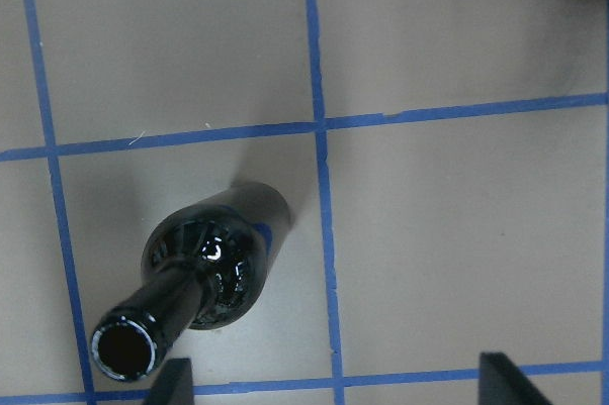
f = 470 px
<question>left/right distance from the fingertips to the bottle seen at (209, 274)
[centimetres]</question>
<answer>Should be 5.4 centimeters to the left.</answer>
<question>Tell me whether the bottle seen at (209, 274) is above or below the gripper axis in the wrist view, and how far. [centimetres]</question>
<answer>1.4 centimeters up in the tool frame.</answer>
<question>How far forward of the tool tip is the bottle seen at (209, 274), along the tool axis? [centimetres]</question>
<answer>Close to 6.4 centimeters.</answer>
